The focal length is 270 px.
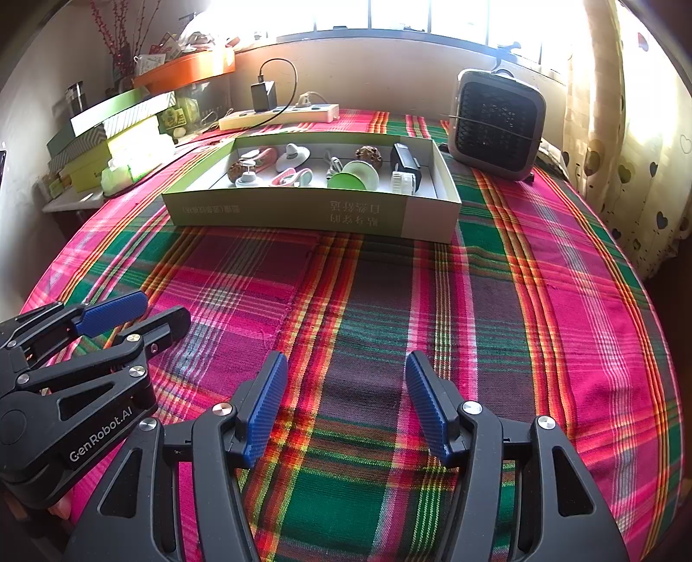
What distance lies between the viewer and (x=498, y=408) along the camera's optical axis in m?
0.106

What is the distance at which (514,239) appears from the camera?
19.0 cm

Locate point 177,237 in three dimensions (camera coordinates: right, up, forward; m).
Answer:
(-0.147, 0.047, 0.200)

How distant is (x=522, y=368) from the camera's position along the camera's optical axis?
118mm

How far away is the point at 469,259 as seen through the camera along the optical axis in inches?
6.80

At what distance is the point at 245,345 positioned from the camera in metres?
0.132

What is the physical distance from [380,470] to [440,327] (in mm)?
81

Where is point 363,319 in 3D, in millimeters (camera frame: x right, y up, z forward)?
(10, -16, 143)

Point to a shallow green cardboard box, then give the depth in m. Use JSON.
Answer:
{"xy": [281, 211], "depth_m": 0.182}

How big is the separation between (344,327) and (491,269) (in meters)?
0.113

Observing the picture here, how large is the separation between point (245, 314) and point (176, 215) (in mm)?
131

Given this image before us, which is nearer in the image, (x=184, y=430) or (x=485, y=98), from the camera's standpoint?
(x=184, y=430)

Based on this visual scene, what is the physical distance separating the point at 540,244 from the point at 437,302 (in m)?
0.133

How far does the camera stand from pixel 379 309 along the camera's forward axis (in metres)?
0.147

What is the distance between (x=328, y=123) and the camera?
41.9 cm

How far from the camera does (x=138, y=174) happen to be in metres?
0.297

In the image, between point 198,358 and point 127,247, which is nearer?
point 198,358

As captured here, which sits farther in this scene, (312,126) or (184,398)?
(312,126)

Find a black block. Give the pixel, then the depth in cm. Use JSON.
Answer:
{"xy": [404, 163], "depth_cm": 21.6}
